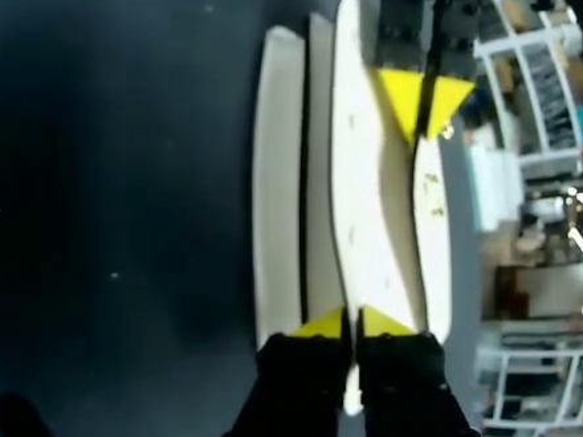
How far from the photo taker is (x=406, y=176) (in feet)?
0.45

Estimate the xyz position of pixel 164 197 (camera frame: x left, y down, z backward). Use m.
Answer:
(0.052, -0.007, -0.106)

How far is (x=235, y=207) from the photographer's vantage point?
0.13 metres

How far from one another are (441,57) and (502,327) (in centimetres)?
360.3

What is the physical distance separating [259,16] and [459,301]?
412mm

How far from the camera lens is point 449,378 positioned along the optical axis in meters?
0.31

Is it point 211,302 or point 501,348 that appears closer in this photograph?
point 211,302

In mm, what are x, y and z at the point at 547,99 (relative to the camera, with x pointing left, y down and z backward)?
(-2208, -1046, -1537)

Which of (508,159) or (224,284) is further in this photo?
(508,159)

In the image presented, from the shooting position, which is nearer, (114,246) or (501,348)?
(114,246)

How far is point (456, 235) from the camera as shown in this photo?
0.34m

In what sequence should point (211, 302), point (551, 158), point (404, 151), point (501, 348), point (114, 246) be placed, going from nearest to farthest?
point (114, 246) < point (211, 302) < point (404, 151) < point (551, 158) < point (501, 348)

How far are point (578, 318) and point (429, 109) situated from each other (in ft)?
11.94

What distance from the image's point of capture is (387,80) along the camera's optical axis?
0.385 ft

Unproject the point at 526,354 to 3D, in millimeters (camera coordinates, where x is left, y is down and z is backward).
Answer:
(-2397, 1568, -1972)

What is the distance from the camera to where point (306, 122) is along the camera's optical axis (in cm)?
15.1

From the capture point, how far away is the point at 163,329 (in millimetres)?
100

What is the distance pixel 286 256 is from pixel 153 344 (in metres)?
0.08

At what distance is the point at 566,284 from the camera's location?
2415 millimetres

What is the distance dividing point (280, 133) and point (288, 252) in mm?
62

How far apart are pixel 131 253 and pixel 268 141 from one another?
0.277 feet

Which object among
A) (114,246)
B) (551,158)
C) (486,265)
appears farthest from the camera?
(486,265)

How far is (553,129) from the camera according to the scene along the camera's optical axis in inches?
61.27
